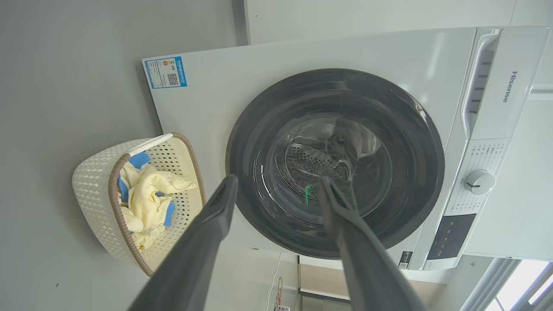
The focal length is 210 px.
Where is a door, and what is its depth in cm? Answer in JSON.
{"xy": [268, 112], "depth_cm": 45.0}
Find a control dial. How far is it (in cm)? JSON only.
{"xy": [479, 182], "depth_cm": 44.8}
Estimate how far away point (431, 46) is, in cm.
37.1
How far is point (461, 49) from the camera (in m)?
0.366
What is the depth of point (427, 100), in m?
0.409
